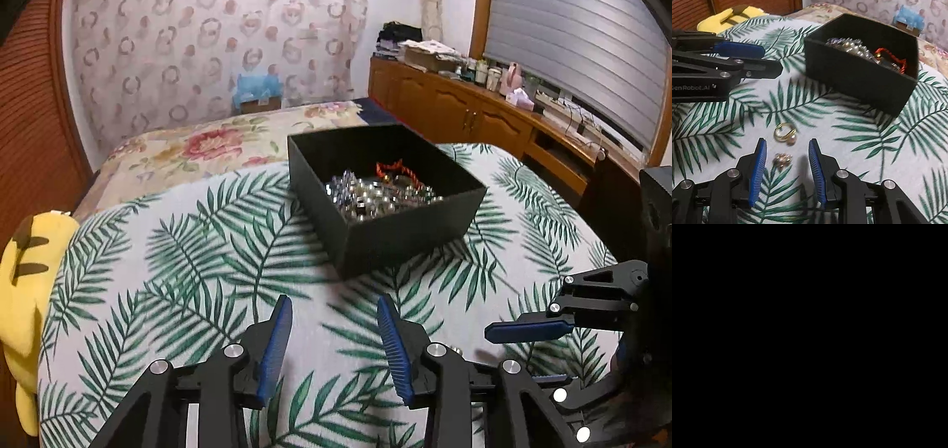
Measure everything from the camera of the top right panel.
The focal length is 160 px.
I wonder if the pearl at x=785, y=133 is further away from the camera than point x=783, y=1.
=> no
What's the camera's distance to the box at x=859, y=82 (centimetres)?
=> 16 centimetres
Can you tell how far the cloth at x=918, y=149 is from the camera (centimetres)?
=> 14 centimetres
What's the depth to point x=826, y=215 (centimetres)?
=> 11 centimetres
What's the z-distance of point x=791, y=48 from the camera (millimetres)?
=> 252 millimetres
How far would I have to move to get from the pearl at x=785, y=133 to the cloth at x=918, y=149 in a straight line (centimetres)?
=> 14 centimetres
